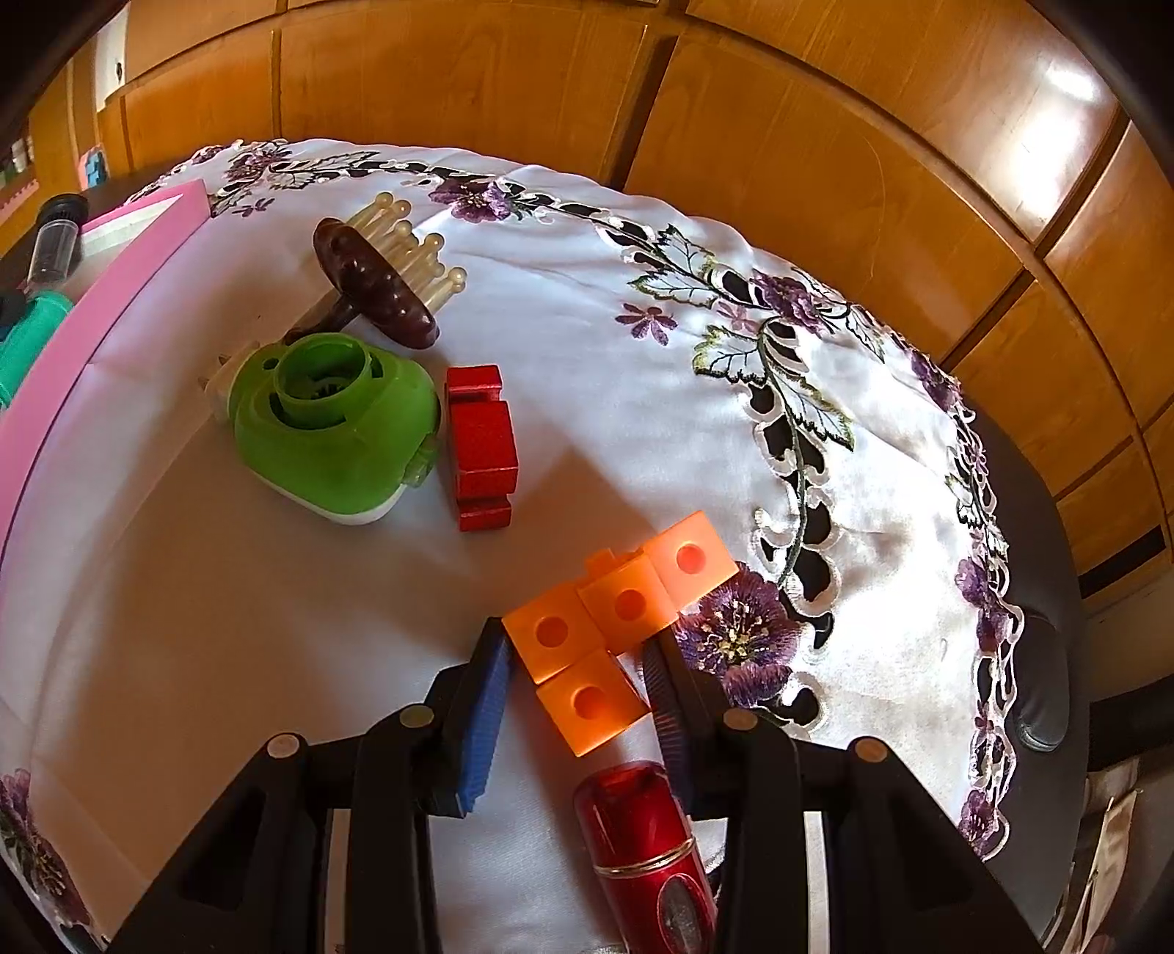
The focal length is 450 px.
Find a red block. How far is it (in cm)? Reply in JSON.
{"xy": [478, 382], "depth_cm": 12.4}
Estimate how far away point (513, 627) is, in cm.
10.8
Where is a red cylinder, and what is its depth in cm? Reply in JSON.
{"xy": [637, 833], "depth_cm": 8.4}
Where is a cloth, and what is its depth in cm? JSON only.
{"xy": [690, 412], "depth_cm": 17.9}
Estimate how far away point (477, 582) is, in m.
0.127
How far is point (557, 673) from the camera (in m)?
0.101
